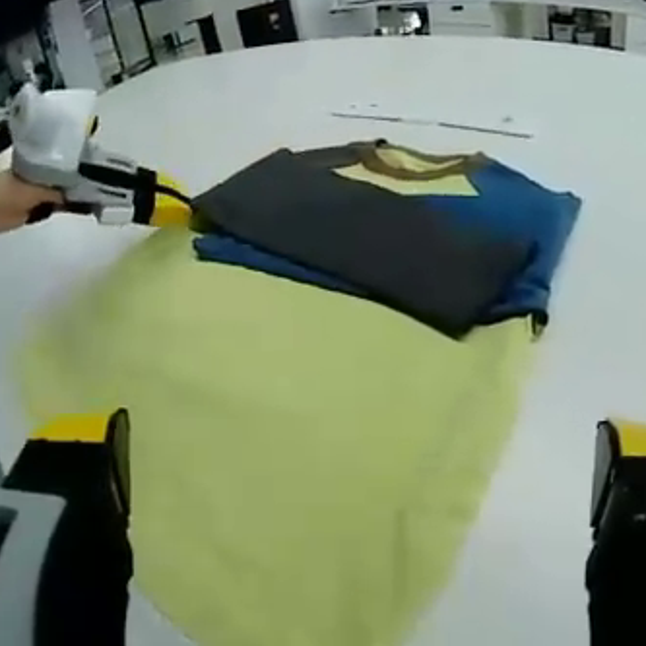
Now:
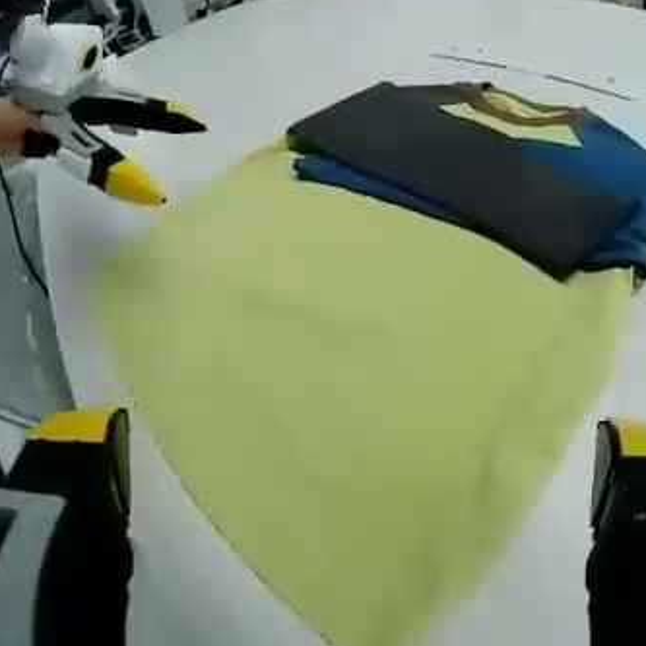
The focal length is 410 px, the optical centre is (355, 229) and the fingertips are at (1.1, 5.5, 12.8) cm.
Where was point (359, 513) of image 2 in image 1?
[282, 583]
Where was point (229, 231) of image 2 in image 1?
[137, 318]
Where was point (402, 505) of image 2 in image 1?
[321, 574]
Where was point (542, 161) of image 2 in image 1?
[435, 217]
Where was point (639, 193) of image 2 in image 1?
[536, 235]
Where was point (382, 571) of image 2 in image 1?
[312, 635]
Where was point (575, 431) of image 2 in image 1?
[484, 490]
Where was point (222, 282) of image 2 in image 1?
[132, 370]
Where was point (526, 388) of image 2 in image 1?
[432, 450]
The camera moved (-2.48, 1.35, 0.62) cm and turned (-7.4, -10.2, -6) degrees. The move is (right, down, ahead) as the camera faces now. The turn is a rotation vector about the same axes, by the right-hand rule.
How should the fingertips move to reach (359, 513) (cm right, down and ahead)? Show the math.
In image 1: (282, 583)
Lens distortion: too large to triangulate
Estimated depth ≈ 14.6 cm
Right of the camera ≈ 0.2 cm
Down from the camera ≈ 12.2 cm
Offset = (right, down, depth) - fingertips = (0.2, 12.2, 14.6) - (1.1, 5.5, 12.8) = (-0.9, 6.7, 1.8) cm
Between the fingers? no
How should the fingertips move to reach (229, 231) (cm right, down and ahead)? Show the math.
In image 1: (137, 318)
Lens distortion: too large to triangulate
Estimated depth ≈ 31.6 cm
Right of the camera ≈ -10.0 cm
Down from the camera ≈ 0.2 cm
Offset = (right, down, depth) - fingertips = (-10.0, 0.2, 31.6) - (1.1, 5.5, 12.8) = (-11.1, -5.3, 18.8) cm
Between the fingers? no
